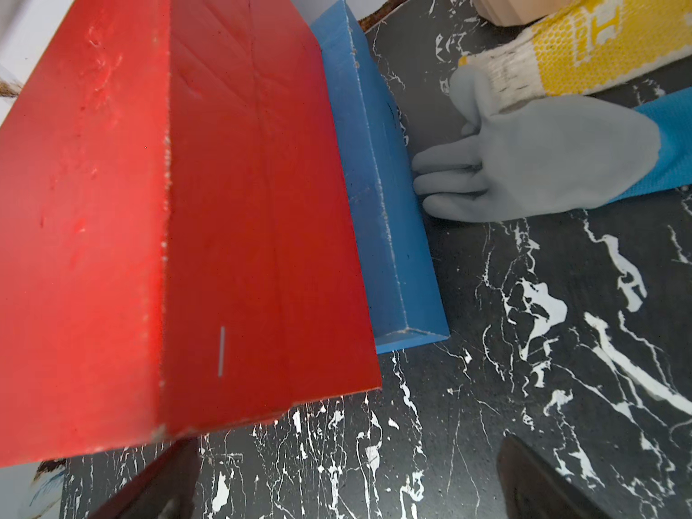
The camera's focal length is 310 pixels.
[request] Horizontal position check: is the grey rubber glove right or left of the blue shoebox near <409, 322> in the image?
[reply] Right
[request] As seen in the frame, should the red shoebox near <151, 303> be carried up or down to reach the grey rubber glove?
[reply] Up
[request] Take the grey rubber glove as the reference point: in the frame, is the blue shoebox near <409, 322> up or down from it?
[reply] Down
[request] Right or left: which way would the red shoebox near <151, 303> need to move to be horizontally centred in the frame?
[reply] Right
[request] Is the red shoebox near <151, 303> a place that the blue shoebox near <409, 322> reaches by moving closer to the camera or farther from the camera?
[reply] Closer
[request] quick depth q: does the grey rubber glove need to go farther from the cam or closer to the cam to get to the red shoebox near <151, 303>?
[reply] Closer
